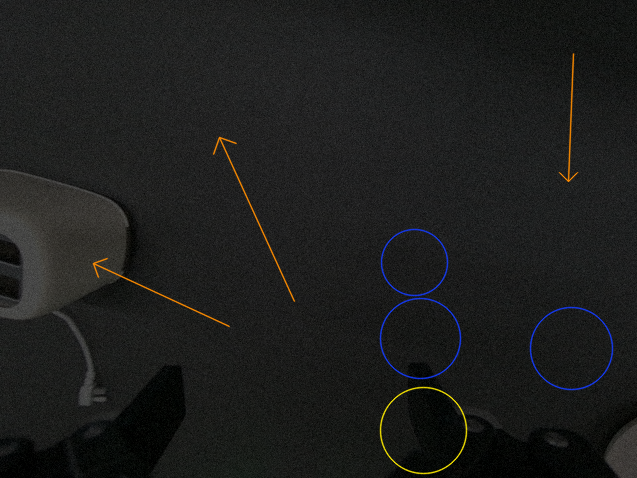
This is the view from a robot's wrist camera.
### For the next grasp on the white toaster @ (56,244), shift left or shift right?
Left

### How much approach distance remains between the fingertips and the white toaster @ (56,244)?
10.4 inches

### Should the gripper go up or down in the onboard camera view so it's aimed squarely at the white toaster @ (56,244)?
Up

